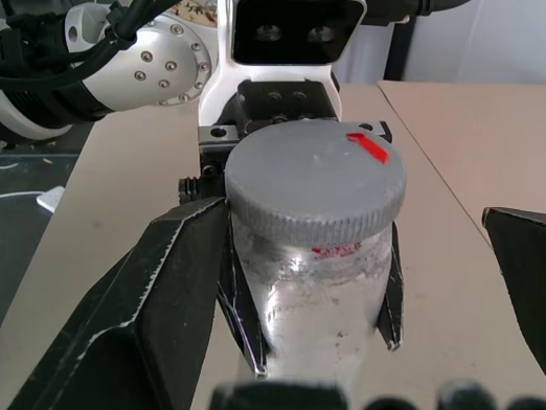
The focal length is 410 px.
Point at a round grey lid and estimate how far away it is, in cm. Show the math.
Pixel: (305, 185)
Edges: (226, 183), (405, 183)
Size in the image = 405 - 226 = 179 px
Real size ~ 4.3 cm
Depth = focal length * real size / size in the image = 410 * 4.3 / 179 = 9.8 cm
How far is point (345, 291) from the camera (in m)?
0.10
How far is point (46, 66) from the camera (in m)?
0.21
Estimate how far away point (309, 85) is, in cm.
16.8
